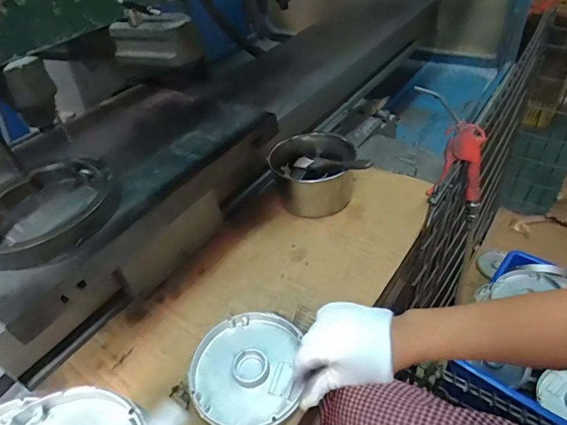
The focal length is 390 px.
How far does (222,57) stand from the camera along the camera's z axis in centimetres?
146.0

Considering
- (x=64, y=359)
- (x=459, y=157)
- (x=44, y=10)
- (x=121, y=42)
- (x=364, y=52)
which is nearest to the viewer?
(x=44, y=10)

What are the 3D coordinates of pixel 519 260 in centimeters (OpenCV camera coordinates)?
(61.4, 12.5, 99.9)

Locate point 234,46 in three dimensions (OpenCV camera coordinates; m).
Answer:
(-0.171, -0.586, 1.388)

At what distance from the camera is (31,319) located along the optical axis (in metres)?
0.374

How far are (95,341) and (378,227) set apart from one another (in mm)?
445

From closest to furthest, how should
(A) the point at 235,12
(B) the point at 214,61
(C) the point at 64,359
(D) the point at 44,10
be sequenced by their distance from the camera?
1. (D) the point at 44,10
2. (C) the point at 64,359
3. (A) the point at 235,12
4. (B) the point at 214,61

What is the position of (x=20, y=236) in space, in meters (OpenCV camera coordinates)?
(-0.298, 0.027, 0.454)

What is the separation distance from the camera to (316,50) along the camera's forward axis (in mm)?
1217

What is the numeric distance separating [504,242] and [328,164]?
1.188 meters

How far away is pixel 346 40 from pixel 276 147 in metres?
0.622

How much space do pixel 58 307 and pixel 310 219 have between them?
0.396 metres

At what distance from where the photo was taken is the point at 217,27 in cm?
136.2

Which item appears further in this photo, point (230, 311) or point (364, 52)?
point (364, 52)

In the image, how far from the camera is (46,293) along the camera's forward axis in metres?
0.382

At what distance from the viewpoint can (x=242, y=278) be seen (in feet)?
1.887

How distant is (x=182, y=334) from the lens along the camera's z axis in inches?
20.51

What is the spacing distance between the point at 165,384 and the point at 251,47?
46.25 inches

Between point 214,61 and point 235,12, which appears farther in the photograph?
point 214,61

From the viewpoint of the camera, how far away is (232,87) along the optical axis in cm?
156.1

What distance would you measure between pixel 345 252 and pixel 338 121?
40.3 centimetres

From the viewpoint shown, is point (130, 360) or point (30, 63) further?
point (130, 360)

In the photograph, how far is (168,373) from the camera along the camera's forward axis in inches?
18.97
